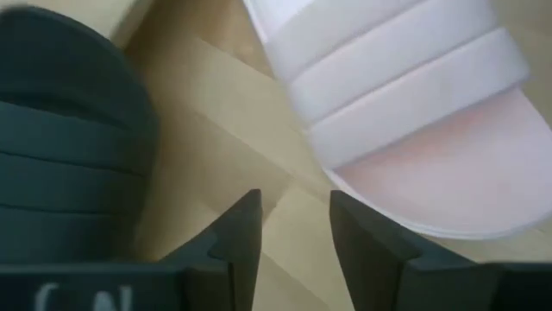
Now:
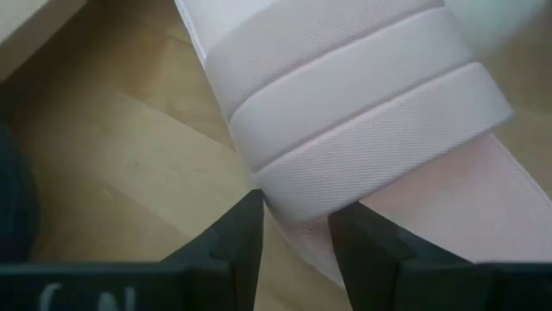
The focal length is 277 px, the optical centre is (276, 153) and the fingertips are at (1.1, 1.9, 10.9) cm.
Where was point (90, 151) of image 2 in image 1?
[183, 86]
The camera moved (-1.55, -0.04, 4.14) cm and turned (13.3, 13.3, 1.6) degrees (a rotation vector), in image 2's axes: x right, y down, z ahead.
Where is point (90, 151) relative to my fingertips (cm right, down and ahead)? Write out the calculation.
Match in image 1: (183, 86)
Lens distortion: small, but the parallax is too slight for a reliable depth
Estimated depth ≈ 15.6 cm
Right of the camera = (x - centre x) * depth / focal length = (90 - 276) * 15.6 / 277 = -10.5 cm
Down from the camera = (y - centre y) * depth / focal length = (151 - 153) * 15.6 / 277 = -0.1 cm
Offset = (right, down, depth) - fingertips = (-10.5, -0.1, 15.6) - (1.1, 1.9, 10.9) = (-11.6, -2.0, 4.7) cm
Between the fingers? no
